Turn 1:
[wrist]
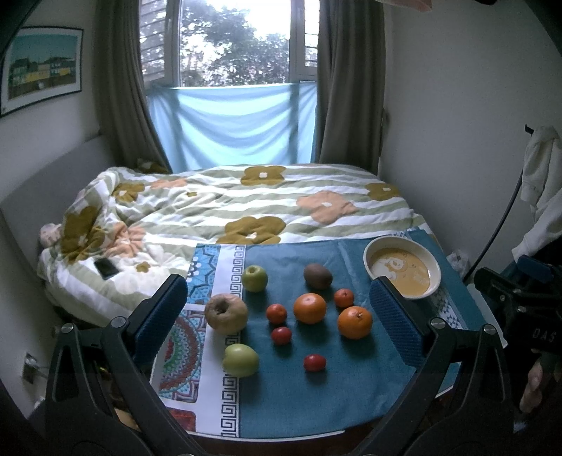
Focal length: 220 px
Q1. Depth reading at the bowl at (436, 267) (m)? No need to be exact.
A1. 0.40 m

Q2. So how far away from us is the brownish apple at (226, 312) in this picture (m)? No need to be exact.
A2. 0.31 m

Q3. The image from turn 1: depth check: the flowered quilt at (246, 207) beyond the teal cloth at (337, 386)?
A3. Yes

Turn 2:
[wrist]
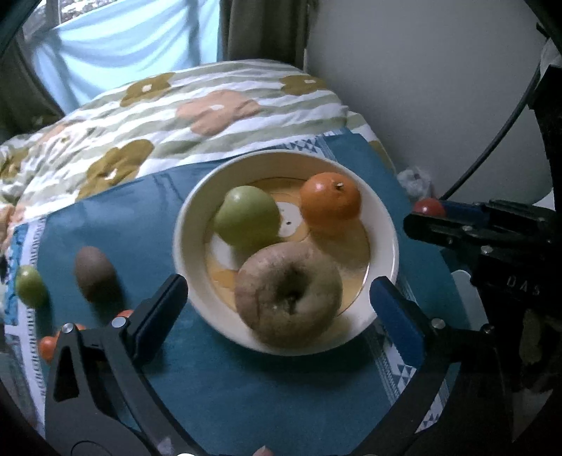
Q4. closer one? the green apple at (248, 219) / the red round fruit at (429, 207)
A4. The red round fruit

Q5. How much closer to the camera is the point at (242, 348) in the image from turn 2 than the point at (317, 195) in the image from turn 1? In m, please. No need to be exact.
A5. 0.96 m

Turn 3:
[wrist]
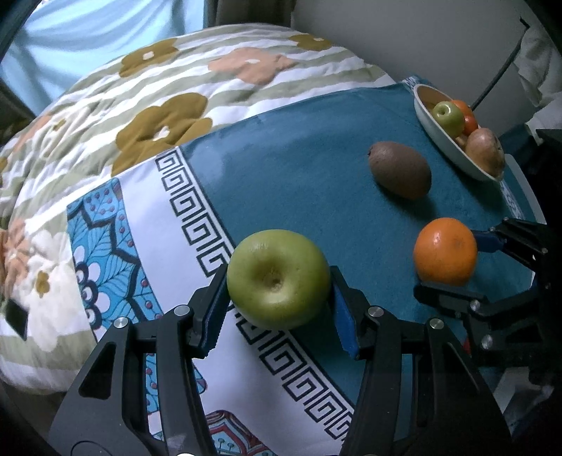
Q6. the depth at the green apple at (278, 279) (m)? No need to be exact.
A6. 0.09 m

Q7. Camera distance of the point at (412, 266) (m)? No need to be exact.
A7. 0.15 m

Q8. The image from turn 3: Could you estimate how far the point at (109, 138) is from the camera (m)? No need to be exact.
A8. 0.40 m

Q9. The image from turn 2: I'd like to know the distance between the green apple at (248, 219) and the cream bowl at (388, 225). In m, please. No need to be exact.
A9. 0.13 m

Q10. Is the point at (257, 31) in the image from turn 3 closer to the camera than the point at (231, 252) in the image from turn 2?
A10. No

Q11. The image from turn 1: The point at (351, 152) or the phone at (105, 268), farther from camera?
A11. The point at (351, 152)

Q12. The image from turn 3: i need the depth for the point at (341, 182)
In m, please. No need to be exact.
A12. 0.17 m

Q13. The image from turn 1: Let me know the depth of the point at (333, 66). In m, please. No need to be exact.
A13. 1.17 m

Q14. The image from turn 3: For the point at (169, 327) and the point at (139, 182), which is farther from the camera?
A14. The point at (139, 182)

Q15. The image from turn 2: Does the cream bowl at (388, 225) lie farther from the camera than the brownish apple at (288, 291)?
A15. Yes

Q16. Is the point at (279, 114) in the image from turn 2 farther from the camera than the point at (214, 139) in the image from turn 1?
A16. No

